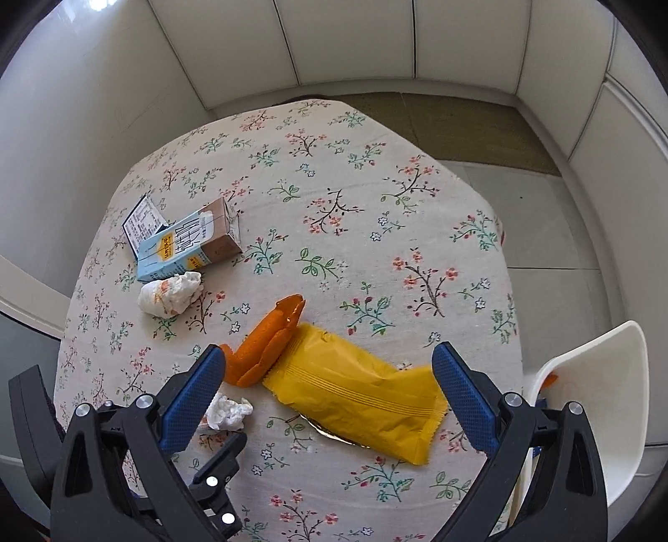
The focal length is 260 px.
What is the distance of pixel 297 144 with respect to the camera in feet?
0.92

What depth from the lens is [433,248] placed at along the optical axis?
20.3cm

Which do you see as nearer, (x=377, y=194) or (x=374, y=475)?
(x=374, y=475)

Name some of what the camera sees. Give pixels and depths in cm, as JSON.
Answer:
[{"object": "yellow wrapper", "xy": [355, 392], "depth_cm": 14.8}]

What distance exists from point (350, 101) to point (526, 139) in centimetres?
62.8

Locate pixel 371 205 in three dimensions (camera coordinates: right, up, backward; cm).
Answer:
(4.0, 6.5, -23.2)

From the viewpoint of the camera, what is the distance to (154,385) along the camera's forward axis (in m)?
0.20

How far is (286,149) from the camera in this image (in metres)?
0.28

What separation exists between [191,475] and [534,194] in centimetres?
84.4

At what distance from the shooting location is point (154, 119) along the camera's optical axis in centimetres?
55.3

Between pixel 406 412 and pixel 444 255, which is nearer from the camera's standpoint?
pixel 406 412

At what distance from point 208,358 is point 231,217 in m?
0.17

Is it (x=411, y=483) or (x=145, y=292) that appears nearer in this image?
(x=411, y=483)

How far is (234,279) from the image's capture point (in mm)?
225

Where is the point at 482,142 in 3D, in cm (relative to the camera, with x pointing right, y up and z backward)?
(45.7, 39.6, -58.8)

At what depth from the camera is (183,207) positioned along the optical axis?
0.894 feet

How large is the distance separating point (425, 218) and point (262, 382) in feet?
0.64

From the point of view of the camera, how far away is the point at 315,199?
24.6cm
